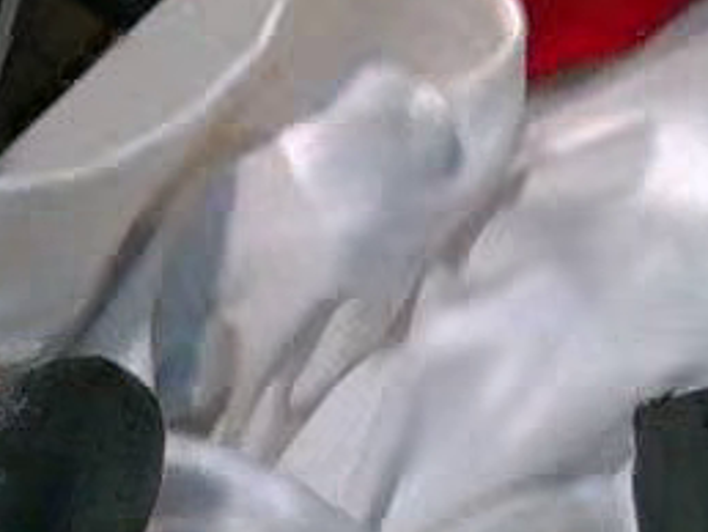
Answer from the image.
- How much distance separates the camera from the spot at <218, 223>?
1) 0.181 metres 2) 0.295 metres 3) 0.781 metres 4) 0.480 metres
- 1
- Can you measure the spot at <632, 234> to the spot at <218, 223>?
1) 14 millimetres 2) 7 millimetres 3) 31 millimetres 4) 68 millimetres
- 4
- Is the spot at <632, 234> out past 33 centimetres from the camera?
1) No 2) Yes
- 1
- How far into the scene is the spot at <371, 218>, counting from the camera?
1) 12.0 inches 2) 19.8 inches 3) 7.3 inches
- 3
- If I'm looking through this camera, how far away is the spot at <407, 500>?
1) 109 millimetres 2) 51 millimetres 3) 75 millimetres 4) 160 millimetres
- 4
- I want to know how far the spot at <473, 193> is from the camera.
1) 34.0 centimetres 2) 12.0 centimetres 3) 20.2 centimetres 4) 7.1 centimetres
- 3
